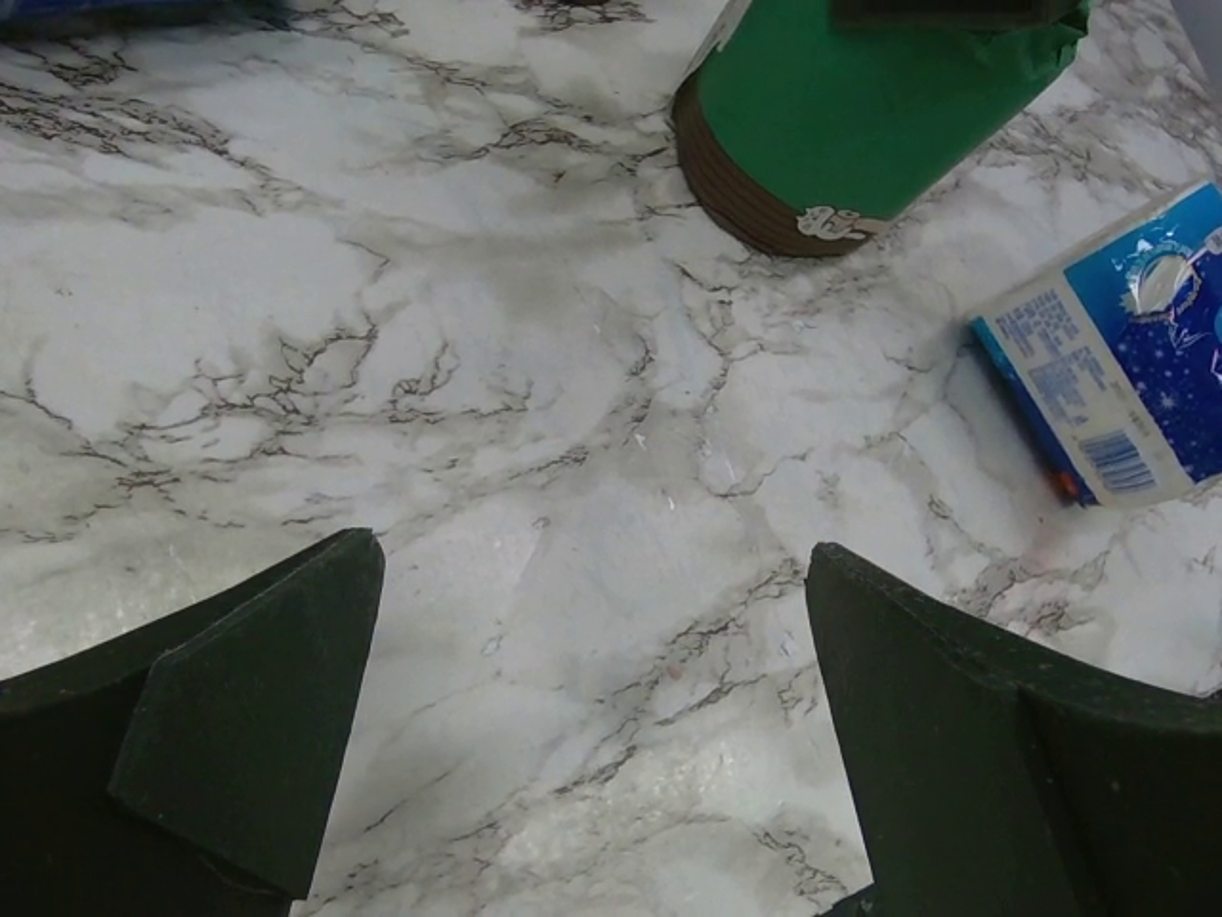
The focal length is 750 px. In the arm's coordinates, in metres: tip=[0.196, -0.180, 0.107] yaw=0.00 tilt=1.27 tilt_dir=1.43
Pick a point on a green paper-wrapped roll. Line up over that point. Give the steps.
Green paper-wrapped roll: at (816, 125)
Where the gripper would land: (468, 629)
Offset right in the image ≈ 0.101 m
Offset up in the image ≈ 0.179 m
Image right, in the arm's axes = (cos(yaw), sin(yaw)) = (cos(0.00), sin(0.00)) = (1.000, 0.000)
Image up, in the arm's axes = (-sin(yaw), cos(yaw)) = (0.000, 1.000)
Move = offset right × image right + offset up × image up = 0.101 × (1.000, 0.000) + 0.179 × (0.000, 1.000) = (0.101, 0.179) m
Goal = tip + move = (0.196, -0.180) + (0.101, 0.179) = (0.297, -0.001) m
Distance to move = √(0.101² + 0.179²) = 0.206 m
Already lined up (within 0.02 m)? 0.206 ≥ 0.02, so no
